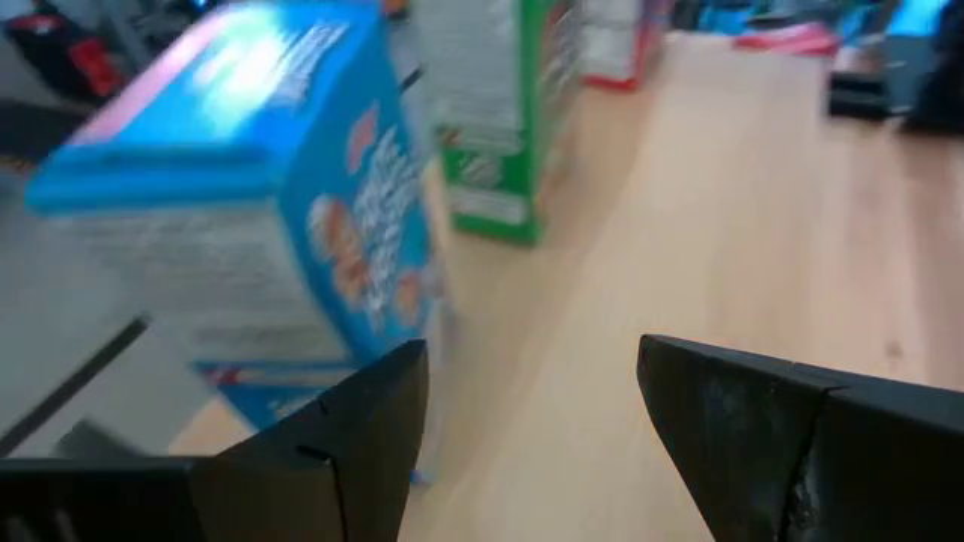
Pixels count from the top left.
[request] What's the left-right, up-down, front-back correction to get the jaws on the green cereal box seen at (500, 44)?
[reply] left by 0.2 in, up by 2.9 in, forward by 3.2 in
